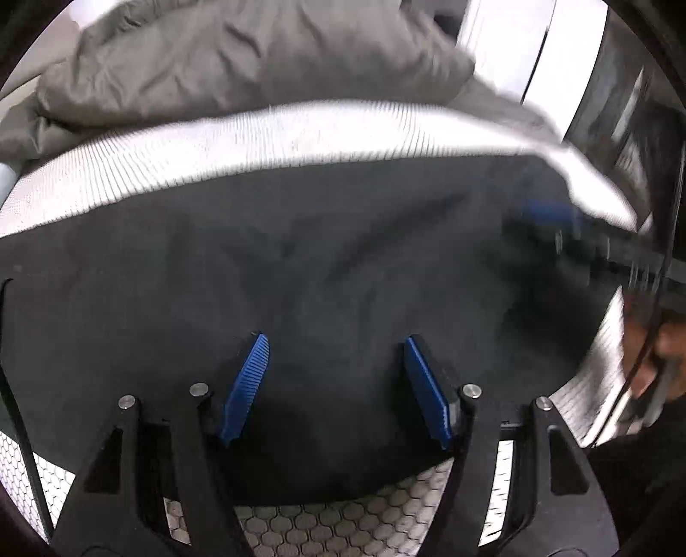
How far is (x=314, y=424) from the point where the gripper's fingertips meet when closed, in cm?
4.3

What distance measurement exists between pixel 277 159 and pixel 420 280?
0.221m

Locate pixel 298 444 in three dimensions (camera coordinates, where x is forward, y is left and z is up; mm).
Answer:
(115, 18, -85)

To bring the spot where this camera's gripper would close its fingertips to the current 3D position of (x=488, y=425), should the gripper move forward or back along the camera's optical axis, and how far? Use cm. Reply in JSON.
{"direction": "back", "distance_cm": 7.3}

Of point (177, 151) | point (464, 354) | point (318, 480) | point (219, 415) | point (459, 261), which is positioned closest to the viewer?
point (219, 415)

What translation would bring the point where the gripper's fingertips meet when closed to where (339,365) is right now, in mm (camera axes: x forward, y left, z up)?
(7, -3, -13)

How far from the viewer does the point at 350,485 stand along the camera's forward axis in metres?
0.102

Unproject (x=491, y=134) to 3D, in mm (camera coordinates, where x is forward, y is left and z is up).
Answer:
(464, -366, 331)

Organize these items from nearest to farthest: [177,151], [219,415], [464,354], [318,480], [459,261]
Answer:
[219,415], [318,480], [464,354], [459,261], [177,151]

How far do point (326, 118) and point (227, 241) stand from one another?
31.9 centimetres

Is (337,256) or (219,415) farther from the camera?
(337,256)

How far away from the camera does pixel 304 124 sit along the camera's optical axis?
356 mm

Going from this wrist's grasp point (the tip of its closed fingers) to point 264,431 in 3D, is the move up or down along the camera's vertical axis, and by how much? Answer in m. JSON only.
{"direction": "down", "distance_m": 0.043}

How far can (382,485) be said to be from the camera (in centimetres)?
10.1

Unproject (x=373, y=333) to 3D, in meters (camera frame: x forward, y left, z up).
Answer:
(0.149, -0.023, -0.032)

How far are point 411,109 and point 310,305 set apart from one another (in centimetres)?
51.9

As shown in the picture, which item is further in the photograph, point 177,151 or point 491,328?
point 177,151

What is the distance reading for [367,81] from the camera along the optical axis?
381mm

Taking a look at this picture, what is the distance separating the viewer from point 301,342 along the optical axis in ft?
0.469

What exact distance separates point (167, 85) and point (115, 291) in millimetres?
399

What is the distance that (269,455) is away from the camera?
10.8cm

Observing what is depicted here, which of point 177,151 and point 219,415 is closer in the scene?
point 219,415

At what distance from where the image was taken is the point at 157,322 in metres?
0.128

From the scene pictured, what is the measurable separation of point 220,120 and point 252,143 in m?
0.125

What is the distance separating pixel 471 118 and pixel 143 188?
2.220 ft

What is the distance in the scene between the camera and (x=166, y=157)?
0.274 meters

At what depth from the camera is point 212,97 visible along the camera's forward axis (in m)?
0.335
